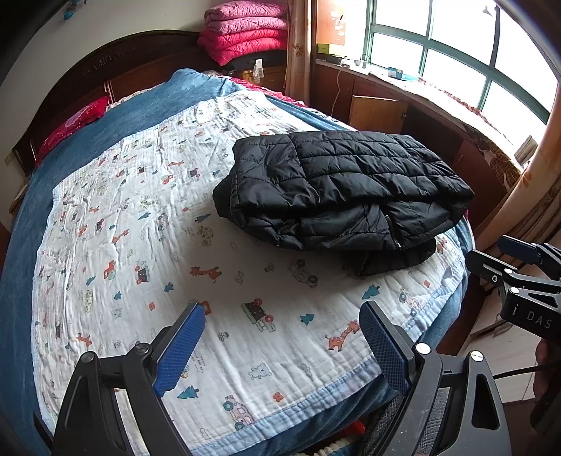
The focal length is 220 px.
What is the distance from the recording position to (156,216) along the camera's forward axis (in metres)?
0.41

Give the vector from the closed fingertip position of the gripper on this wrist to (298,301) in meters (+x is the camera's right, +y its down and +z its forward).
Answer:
(0.025, 0.045, 0.156)

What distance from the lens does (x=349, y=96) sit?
123.3cm

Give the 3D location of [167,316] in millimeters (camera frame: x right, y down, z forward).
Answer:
(-172, 112, 280)

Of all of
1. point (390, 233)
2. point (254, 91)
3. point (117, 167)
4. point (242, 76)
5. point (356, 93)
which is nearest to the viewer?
point (390, 233)

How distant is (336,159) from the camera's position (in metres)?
0.31

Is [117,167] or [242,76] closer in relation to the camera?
[117,167]

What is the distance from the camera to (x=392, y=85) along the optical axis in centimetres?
90.4

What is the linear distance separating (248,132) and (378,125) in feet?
2.81

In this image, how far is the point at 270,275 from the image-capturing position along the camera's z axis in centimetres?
31.2

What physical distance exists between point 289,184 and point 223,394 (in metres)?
0.29

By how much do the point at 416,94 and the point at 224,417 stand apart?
1.47 meters

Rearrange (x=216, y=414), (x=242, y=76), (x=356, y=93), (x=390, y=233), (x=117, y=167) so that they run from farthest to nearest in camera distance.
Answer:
(x=242, y=76) > (x=356, y=93) > (x=117, y=167) > (x=390, y=233) > (x=216, y=414)

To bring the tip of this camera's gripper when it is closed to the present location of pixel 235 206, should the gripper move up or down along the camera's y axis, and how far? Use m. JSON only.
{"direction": "up", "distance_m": 0.074}

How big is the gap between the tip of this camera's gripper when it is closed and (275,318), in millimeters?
160

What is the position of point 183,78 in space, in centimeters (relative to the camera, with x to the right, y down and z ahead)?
(-67.1, -113.2, 105.0)

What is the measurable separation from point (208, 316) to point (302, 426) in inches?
8.02

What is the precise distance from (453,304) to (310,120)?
66.8 cm

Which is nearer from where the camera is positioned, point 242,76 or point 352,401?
point 352,401

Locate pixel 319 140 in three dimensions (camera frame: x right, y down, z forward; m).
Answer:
(0.068, -0.180, 0.346)

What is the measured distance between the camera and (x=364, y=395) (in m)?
0.23

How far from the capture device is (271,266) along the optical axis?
31.9 centimetres

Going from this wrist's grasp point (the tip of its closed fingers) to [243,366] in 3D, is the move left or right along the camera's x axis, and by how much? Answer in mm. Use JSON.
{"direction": "left", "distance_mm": 47}

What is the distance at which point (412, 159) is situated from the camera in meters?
0.34

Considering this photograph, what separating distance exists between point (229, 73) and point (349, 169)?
1.68 meters

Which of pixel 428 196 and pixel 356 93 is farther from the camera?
pixel 356 93

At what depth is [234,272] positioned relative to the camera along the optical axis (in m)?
0.32
